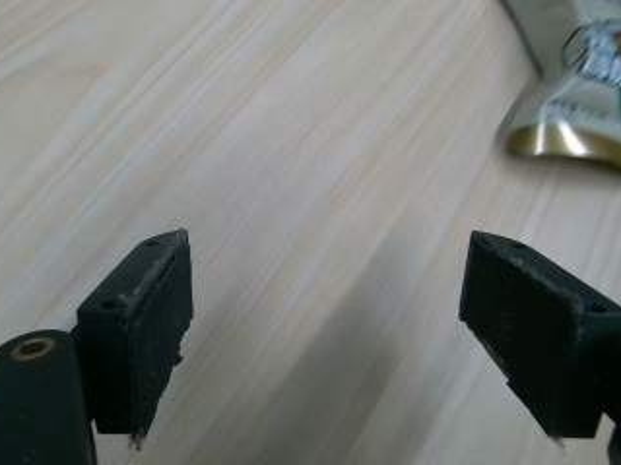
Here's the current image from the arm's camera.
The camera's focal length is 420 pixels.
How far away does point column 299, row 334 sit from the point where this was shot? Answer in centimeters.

12.2cm

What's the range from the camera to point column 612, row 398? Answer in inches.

2.6in

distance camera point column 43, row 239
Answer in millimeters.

122mm

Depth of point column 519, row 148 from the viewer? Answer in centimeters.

15.1cm

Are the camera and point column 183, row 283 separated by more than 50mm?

yes

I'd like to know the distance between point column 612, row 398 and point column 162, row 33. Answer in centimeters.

17.1cm

